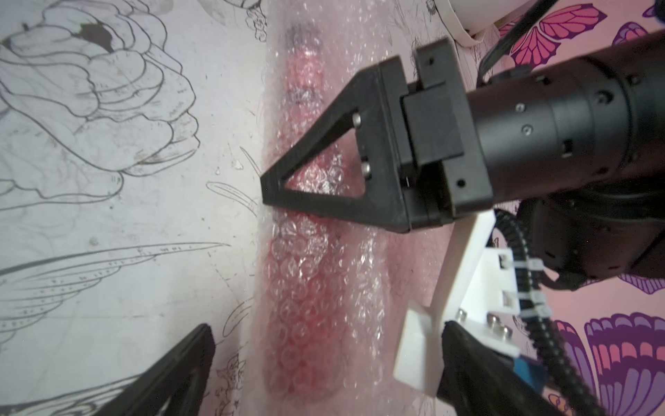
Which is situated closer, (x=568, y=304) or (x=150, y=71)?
(x=150, y=71)

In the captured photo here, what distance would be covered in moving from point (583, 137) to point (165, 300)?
208 millimetres

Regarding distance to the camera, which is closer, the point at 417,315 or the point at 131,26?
the point at 417,315

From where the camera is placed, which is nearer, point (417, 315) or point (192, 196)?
point (417, 315)

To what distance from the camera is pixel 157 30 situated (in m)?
0.145

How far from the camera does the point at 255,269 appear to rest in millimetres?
159

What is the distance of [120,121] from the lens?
129 millimetres

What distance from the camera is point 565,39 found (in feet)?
1.600

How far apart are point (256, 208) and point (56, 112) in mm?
108

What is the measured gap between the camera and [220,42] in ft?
0.547

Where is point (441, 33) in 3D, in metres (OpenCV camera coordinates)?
(0.186, -0.259, 0.381)

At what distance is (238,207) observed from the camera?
0.519 ft

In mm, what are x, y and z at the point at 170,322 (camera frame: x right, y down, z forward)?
(-87, 61, 129)

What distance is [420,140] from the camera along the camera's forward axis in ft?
0.291

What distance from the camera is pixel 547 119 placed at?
94mm

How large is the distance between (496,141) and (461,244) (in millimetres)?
43

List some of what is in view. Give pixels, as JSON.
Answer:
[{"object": "bottle", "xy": [305, 278]}]

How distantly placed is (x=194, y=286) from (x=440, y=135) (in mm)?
148
